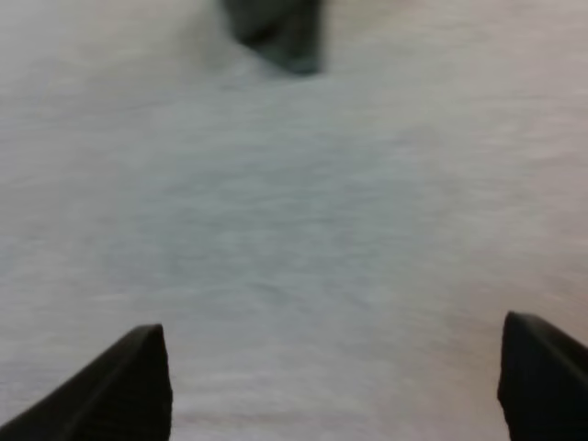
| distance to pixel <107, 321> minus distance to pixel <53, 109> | -85 millimetres |
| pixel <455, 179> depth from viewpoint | 398 millimetres |
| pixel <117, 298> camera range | 418 millimetres |
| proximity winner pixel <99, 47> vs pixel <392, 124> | pixel <392, 124> |
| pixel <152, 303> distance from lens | 410 millimetres |
